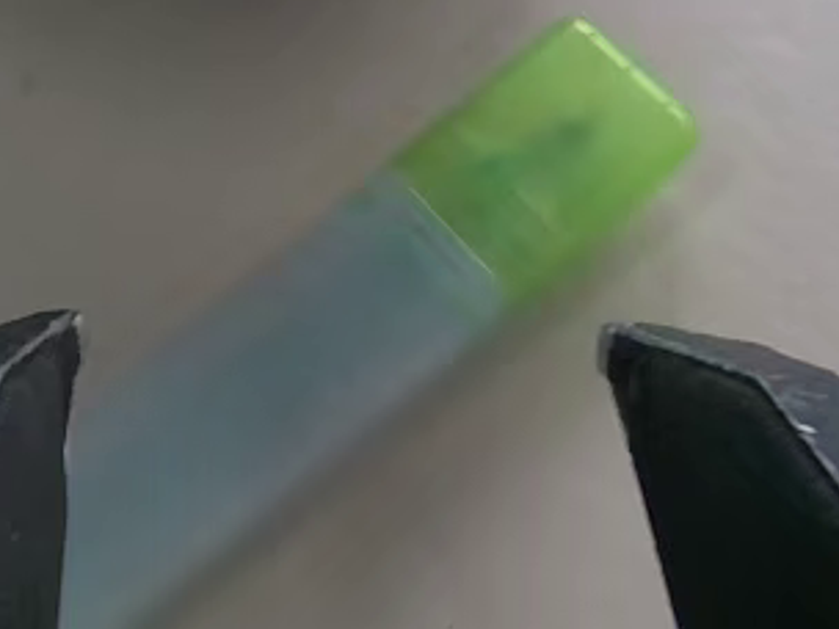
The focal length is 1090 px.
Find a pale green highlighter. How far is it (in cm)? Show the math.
Pixel: (360, 321)
Edge pixels: (268, 264), (388, 414)
Apparent size = √((388 - 268)² + (414 - 264)²) = 192 px
Real size ≈ 2.6 cm
Depth = focal length · real size / apparent size = 1090 · 2.6 / 192 = 14.8 cm
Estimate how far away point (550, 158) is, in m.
0.14
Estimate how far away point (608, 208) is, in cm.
14.3
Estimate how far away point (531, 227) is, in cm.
14.4
